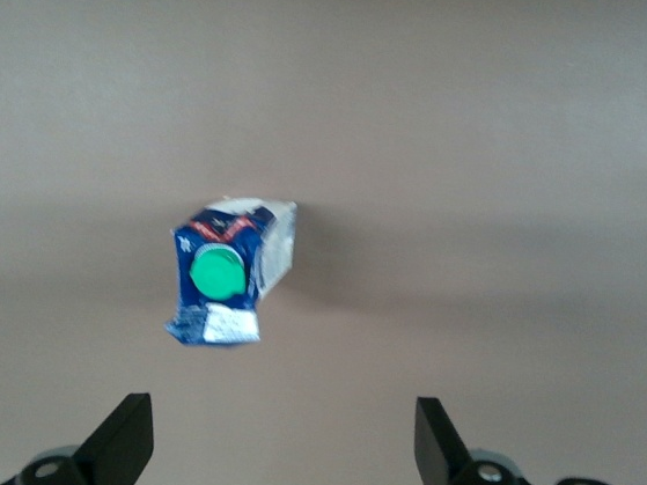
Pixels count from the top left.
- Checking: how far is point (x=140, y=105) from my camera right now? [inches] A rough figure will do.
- 18 in
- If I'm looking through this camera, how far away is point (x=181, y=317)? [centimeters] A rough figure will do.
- 29 cm
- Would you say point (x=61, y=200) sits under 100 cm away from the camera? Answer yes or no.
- Yes
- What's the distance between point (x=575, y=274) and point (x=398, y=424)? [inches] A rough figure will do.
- 10 in
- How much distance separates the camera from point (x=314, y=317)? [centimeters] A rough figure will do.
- 49 cm
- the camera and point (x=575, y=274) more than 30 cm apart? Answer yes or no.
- Yes
